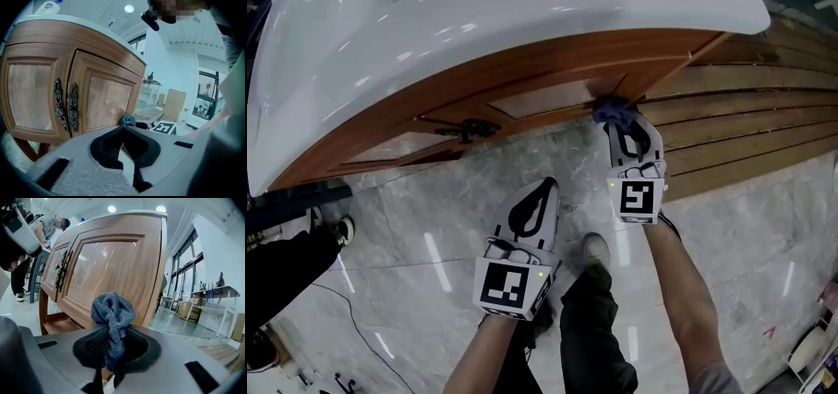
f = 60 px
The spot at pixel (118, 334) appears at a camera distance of 0.08 meters.
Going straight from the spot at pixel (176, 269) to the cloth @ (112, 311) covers 5.82 meters.
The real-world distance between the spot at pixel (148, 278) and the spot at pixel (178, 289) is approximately 4.62 meters.
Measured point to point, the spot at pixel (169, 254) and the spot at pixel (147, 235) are 6.65 meters apart.
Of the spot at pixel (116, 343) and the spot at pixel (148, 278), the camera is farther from the spot at pixel (148, 278).
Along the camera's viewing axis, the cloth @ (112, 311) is 0.10 meters out.
